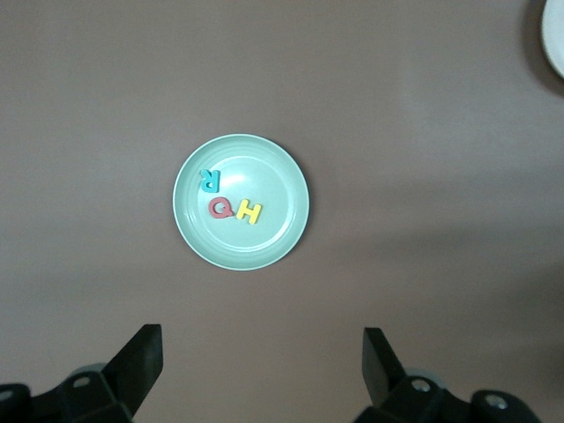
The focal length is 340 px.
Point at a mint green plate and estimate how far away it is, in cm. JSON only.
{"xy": [259, 174], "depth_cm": 51.1}
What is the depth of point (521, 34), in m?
0.481
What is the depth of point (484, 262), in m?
0.519
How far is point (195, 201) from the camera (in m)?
0.517
